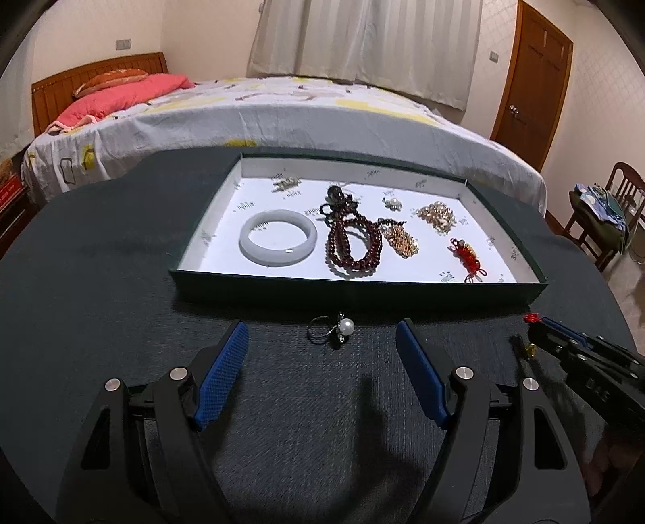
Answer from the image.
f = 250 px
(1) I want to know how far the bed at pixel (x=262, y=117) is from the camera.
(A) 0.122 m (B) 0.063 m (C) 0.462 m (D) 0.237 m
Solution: (C) 0.462 m
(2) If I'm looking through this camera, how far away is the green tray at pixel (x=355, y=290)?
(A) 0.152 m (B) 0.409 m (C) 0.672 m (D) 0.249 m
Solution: (A) 0.152 m
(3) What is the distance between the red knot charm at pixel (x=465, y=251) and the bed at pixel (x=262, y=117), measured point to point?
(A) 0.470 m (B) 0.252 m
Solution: (A) 0.470 m
